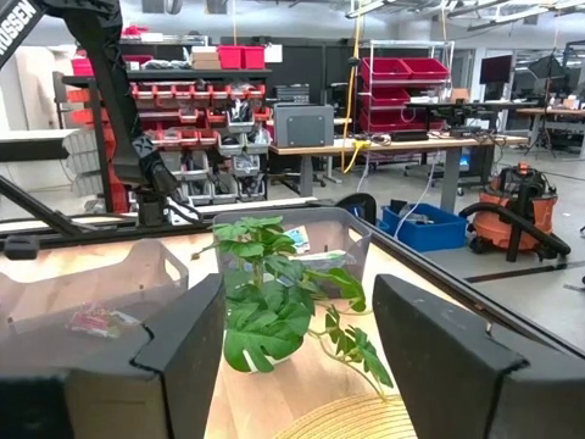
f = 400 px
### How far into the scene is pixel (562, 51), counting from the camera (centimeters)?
The camera is 522.0 cm from pixel (562, 51).

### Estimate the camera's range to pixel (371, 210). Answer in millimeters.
Roughly 841 mm from the viewpoint.

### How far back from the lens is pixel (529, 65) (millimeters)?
I'd estimate 5178 mm.

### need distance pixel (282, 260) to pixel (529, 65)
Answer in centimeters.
It's about 600.9 cm.

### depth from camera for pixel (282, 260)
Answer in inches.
I'd say 13.5 in.

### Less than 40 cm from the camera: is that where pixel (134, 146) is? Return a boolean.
False

